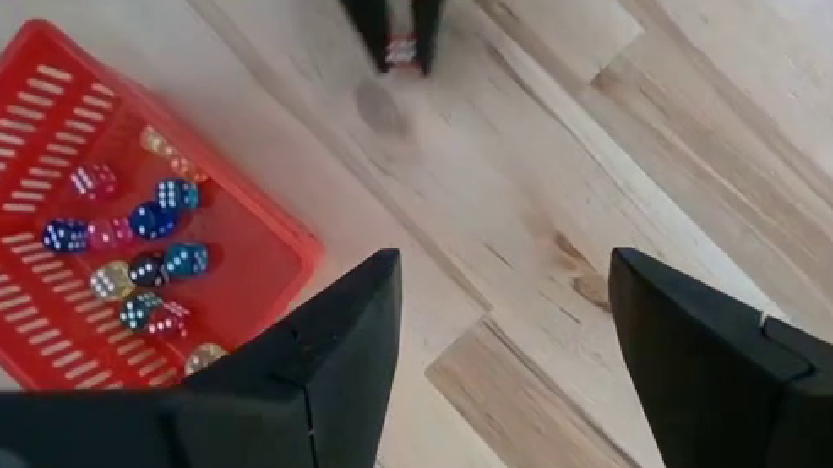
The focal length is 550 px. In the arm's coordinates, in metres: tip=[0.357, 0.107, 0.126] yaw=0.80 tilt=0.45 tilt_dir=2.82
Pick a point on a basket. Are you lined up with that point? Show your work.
Basket: pixel (12, 191)
Spot straight below the gripper: (549, 227)
Gap right in the picture ≈ -0.242 m
Gap up in the picture ≈ 0.016 m
Picture right, in the arm's axes = (cos(yaw), sin(yaw)) = (cos(0.80), sin(0.80)) = (0.697, 0.717)
Picture up, in the arm's axes = (-sin(yaw), cos(yaw)) = (-0.717, 0.697)
Move = gap right · picture right + gap up · picture up = -0.242 · (0.697, 0.717) + 0.016 · (-0.717, 0.697) = (-0.180, -0.162) m
Target = tip + move = (0.357, 0.107) + (-0.180, -0.162) = (0.177, -0.055) m
Distance to move = √((-0.180)² + (-0.162)²) = 0.242 m
Lined up (within 0.02 m)? 0.242 ≥ 0.02, so no
